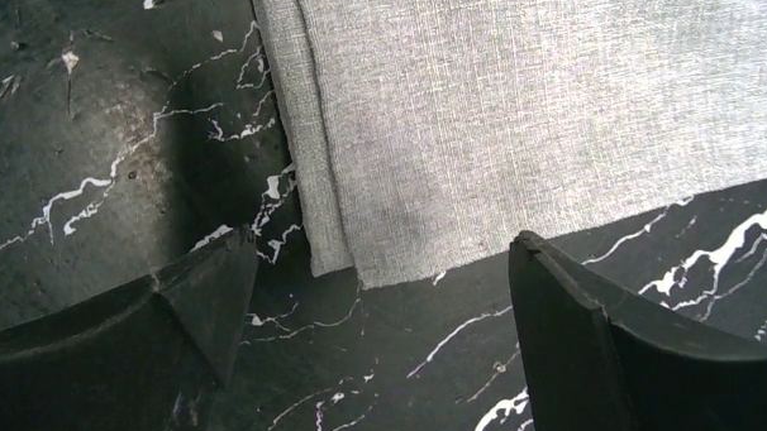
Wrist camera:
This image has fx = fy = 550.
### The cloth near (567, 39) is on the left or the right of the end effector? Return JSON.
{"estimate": "right"}

